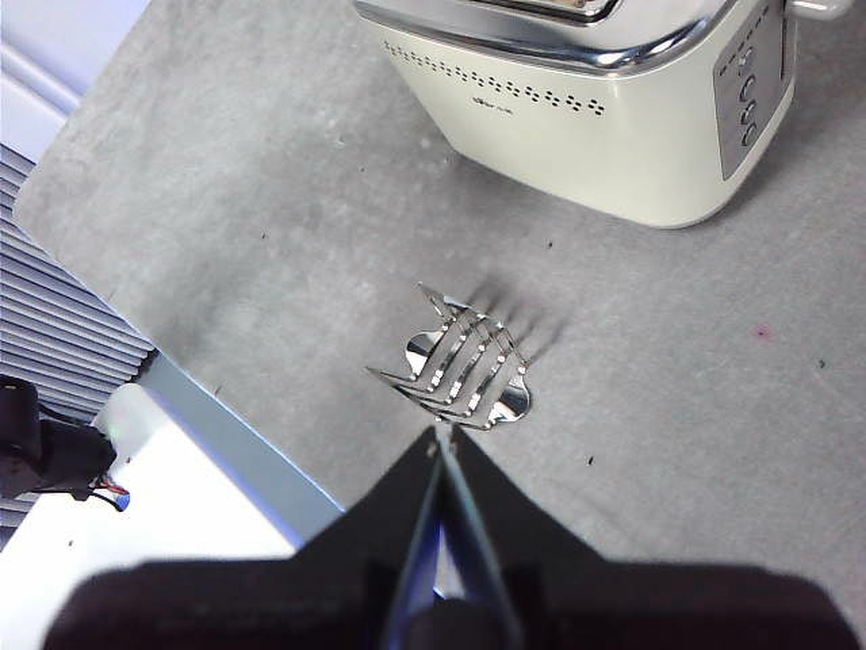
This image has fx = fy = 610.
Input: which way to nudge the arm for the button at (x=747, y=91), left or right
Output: Right
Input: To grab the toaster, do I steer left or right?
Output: Right
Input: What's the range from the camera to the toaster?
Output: 305 mm
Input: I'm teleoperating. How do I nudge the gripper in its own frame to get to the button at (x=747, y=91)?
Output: Right: 162 mm, up: 69 mm and forward: 246 mm
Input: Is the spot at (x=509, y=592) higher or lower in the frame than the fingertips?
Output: Lower
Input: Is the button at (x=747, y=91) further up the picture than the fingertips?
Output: Yes
